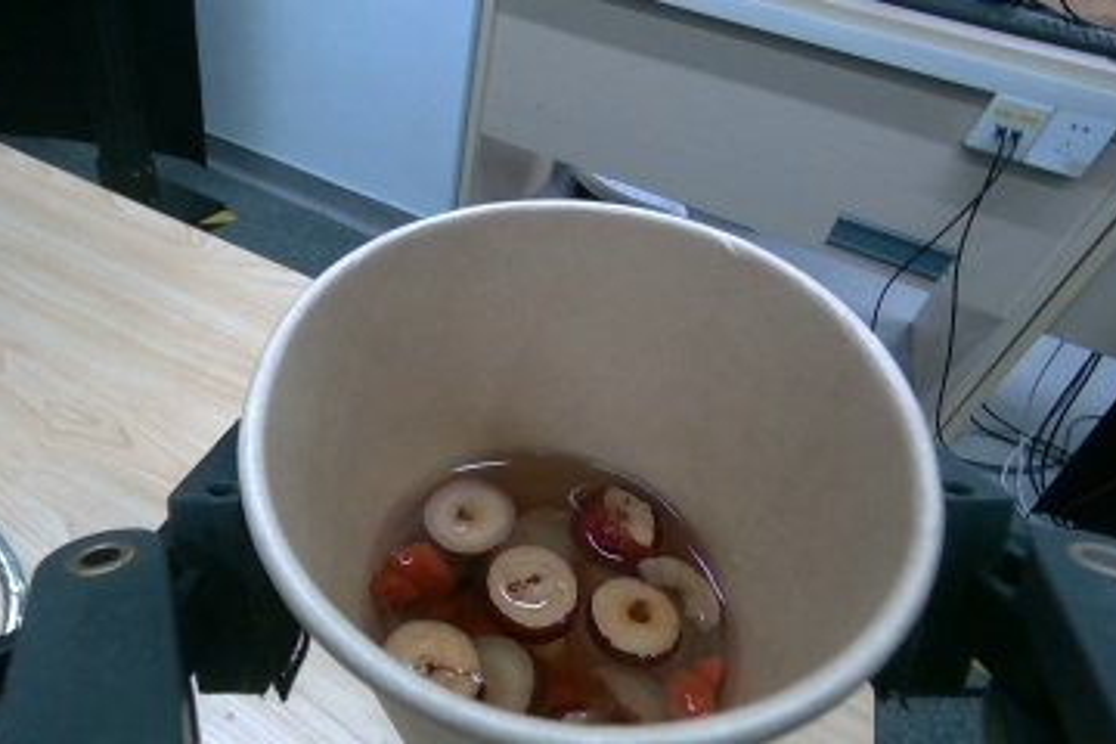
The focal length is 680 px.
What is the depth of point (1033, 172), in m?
1.097
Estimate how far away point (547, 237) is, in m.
0.105
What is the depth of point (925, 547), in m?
0.063
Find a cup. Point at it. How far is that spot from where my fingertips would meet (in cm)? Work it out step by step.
Where the fingertips would meet: at (550, 411), depth ≈ 11.2 cm
Cup: at (584, 330), depth ≈ 11.9 cm
Forward = object depth - fingertip depth = 11.9 - 11.2 = 0.7 cm
Right of the fingertips ≈ 0.6 cm
Down from the fingertips ≈ -1.4 cm
Straight-line distance = √(forward² + right² + down²) = √(0.7² + 0.6² + (-1.4)²) = 1.7 cm
